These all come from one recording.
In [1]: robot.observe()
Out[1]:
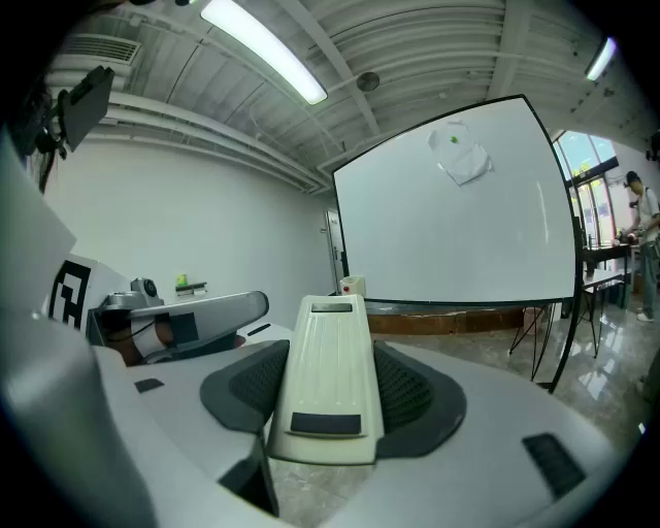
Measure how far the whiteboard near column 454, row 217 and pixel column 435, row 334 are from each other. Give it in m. Best guess: 1.79 metres.
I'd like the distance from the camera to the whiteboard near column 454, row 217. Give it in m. 0.57 metres from the camera.
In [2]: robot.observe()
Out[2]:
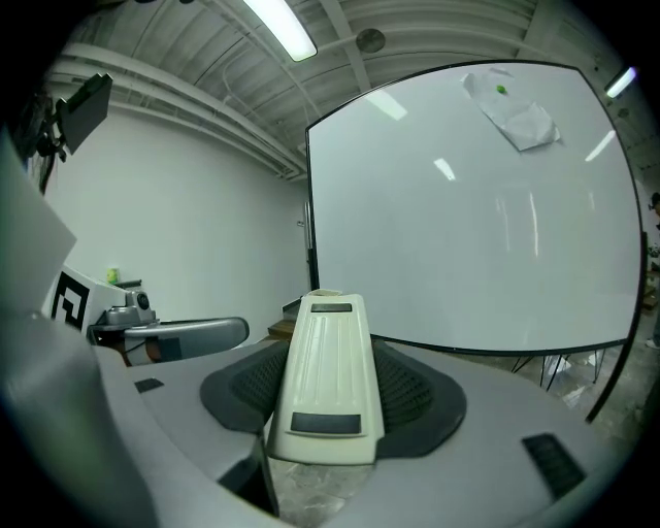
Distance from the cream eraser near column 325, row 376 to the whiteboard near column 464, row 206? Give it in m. It's about 0.46 metres.
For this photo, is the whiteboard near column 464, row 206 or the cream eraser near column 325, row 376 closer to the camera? That's the cream eraser.
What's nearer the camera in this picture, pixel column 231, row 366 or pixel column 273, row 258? Pixel column 231, row 366 is the nearer one.
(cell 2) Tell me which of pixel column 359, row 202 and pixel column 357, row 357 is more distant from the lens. Pixel column 359, row 202 is the farther one.
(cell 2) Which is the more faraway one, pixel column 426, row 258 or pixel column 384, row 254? Pixel column 384, row 254 is further away.
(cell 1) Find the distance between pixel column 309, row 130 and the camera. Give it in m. I'd say 1.73 metres.
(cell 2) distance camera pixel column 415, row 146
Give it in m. Estimated at 0.36 metres.
